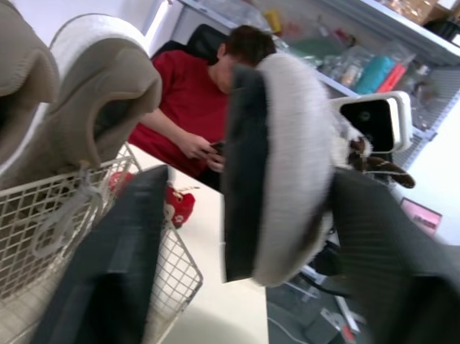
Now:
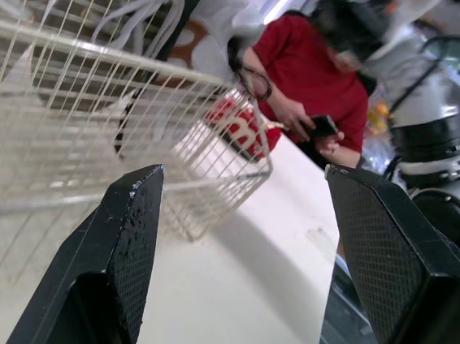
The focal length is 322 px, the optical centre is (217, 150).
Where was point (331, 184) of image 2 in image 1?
on the gripper
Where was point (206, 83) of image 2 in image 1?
hidden
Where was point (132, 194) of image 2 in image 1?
on the gripper
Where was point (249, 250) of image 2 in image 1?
[198, 326]
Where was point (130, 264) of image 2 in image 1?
on the gripper
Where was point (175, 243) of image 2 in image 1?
out of view
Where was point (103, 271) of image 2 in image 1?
on the gripper
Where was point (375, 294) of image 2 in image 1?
on the gripper
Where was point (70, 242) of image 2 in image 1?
on the gripper
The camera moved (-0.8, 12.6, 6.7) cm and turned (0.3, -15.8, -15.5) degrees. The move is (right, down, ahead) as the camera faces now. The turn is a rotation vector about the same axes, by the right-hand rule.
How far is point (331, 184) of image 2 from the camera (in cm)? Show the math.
Same point in image 1: it moves with the camera, so can't triangulate
Depth by eye ≈ 10.4 cm
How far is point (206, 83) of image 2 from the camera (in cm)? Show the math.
Same point in image 1: hidden, so can't triangulate
Depth by eye ≈ 23.5 cm
